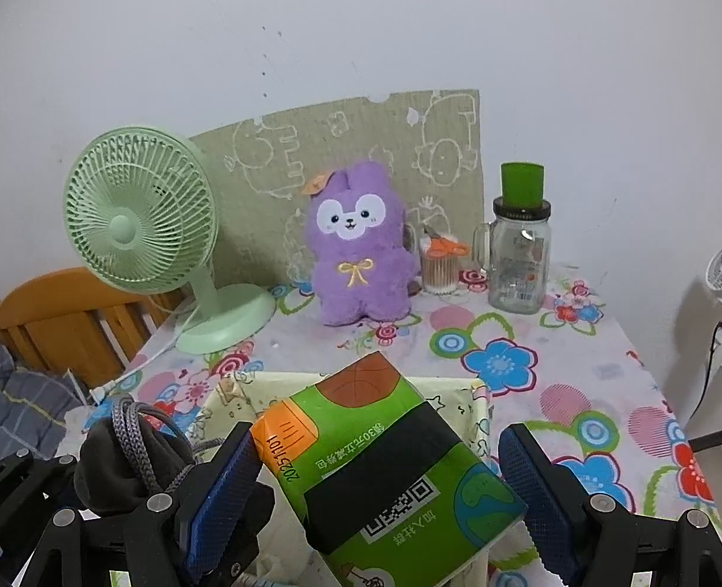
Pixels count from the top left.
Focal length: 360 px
Comparing pixel [190, 82] with pixel [333, 439], the object at greater depth is pixel [190, 82].
Relative to the camera, pixel [533, 428] sits at a depth of 28.0 cm.
Pixel [220, 247] appears at a camera distance of 59.9 cm.
In camera coordinates, pixel [159, 94] has a depth of 46.9 cm.
From the lens, pixel [468, 102] is about 44.2 cm away.
